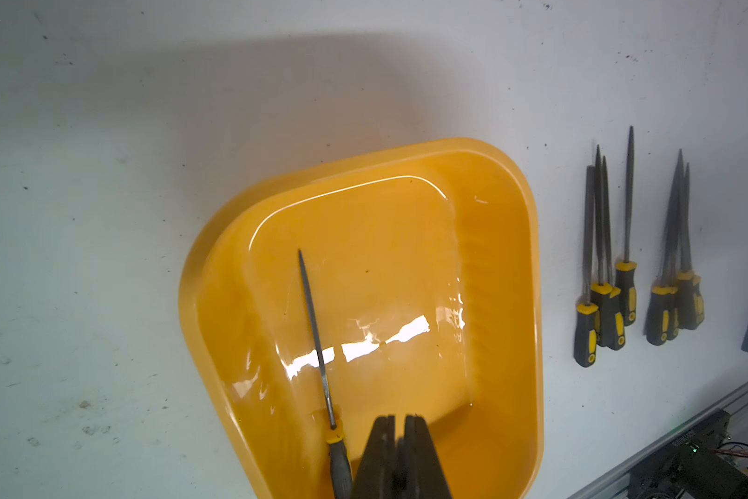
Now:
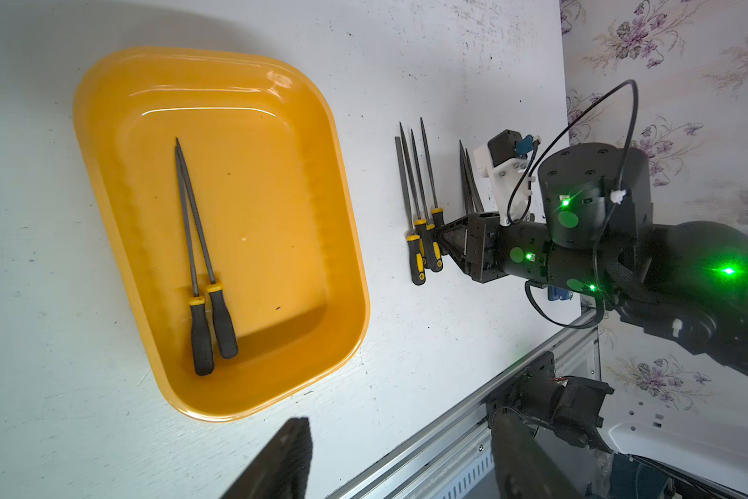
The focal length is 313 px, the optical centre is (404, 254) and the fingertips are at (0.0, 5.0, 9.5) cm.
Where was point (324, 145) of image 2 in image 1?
[510, 234]
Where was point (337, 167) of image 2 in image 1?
[528, 265]
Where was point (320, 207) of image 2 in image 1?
[480, 300]
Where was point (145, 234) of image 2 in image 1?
[274, 366]
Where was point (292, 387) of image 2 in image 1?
out of view
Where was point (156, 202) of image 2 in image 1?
[285, 319]
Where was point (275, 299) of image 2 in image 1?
[412, 409]
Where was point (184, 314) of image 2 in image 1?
[321, 441]
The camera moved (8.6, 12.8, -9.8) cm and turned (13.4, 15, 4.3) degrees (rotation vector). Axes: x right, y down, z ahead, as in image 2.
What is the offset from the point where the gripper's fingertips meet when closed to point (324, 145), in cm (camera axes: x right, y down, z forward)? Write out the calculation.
Match in image 1: (510, 234)
Lens distortion: small
With the camera's turn undone = (510, 234) rotated by (-13.4, -15, -4.3) degrees = (426, 303)
Shift in y = 303 − 145 = 158 px
Pixels from centre = 303 − 254 = 49 px
Depth = (focal length × move down − pixels from centre × move ahead) ÷ shift = (313 × 12.8 − 49 × (-9.8)) ÷ 158 = (4006.4 − (-480.2)) ÷ 158 = 4486.6 ÷ 158 = 28.4 cm
Right of the camera ≈ -7.3 cm
Down from the camera ≈ -9.2 cm
Offset = (right, down, depth) − fingertips = (-7.3, -9.2, 28.4) − (0.0, 5.0, 9.5) = (-7.3, -14.2, 18.9) cm
Between the fingers? no
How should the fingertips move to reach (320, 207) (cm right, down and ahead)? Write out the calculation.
Match in image 1: (480, 300)
Lens distortion: small
With the camera's turn undone = (480, 300) rotated by (-13.4, -15, -4.3) degrees = (405, 373)
Shift in y = 373 − 207 = 166 px
Pixels from centre = 373 − 254 = 119 px
Depth = (focal length × move down − pixels from centre × move ahead) ÷ shift = (313 × 12.8 − 119 × (-9.8)) ÷ 166 = (4006.4 − (-1166.2)) ÷ 166 = 5172.6 ÷ 166 = 31.2 cm
Right of the camera ≈ -8.4 cm
Down from the camera ≈ -4.4 cm
Offset = (right, down, depth) − fingertips = (-8.4, -4.4, 31.2) − (0.0, 5.0, 9.5) = (-8.4, -9.4, 21.7) cm
Between the fingers? no
